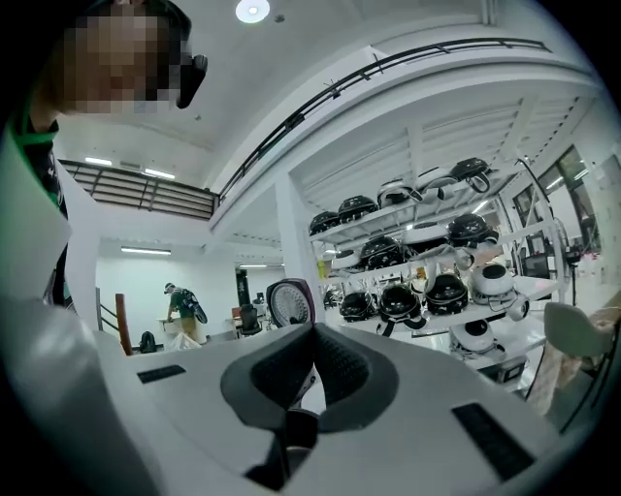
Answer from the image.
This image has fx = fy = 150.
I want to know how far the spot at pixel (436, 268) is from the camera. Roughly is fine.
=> ~0.78 metres.
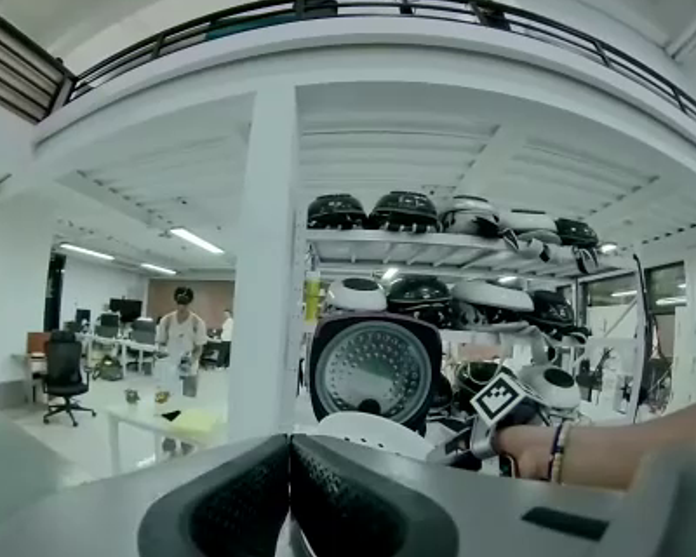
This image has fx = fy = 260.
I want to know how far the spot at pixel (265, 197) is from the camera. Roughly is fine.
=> ~1.12 metres.
